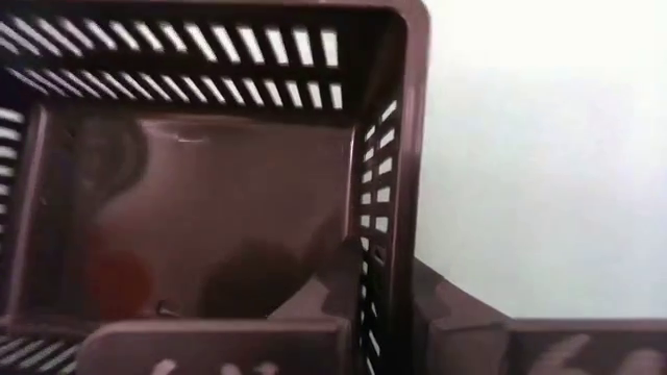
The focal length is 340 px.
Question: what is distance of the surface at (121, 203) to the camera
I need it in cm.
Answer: 14.6 cm

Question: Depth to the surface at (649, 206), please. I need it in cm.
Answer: 16.5 cm

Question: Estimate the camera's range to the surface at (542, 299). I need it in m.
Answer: 0.148 m

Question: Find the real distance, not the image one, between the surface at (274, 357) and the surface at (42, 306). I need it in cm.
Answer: 15.5 cm

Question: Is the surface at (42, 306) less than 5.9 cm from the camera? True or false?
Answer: False

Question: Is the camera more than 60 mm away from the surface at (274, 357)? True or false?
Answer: False

